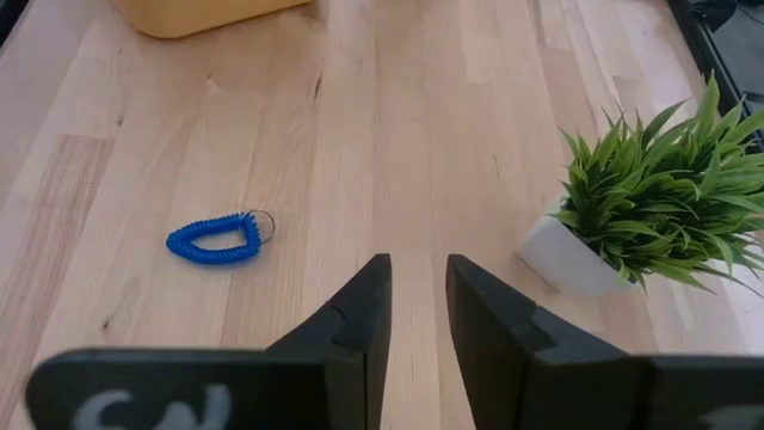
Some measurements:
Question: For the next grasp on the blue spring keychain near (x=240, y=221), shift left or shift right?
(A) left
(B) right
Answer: A

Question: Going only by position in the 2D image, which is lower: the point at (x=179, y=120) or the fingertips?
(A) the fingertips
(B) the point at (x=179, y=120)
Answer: A

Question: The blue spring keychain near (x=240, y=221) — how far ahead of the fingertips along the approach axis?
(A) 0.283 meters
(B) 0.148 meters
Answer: B

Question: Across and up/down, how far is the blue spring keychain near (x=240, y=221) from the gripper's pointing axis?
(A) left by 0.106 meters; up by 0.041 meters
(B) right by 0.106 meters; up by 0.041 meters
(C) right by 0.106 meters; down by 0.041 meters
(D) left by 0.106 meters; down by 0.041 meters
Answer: D

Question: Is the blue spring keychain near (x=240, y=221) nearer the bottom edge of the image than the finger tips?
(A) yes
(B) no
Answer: B

